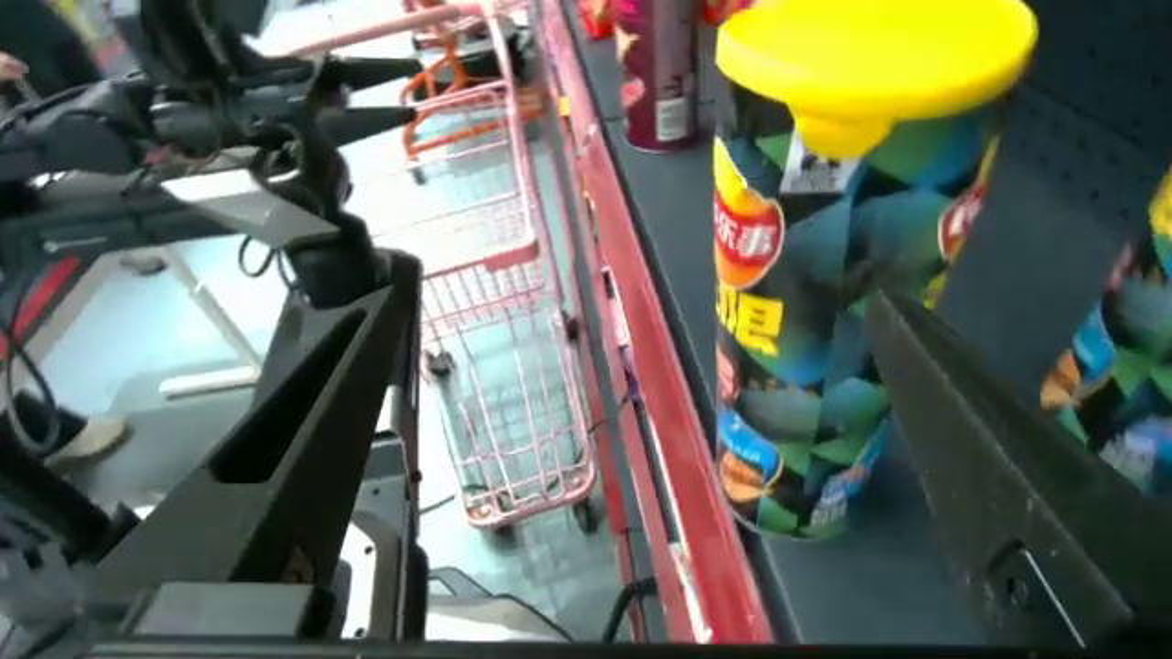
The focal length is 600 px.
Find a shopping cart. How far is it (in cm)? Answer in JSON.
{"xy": [489, 409], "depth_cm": 149.6}
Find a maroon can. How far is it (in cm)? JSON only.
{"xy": [656, 57], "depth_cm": 45.8}
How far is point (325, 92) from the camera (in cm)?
51.1
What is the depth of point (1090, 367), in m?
0.25
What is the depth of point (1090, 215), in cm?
39.2
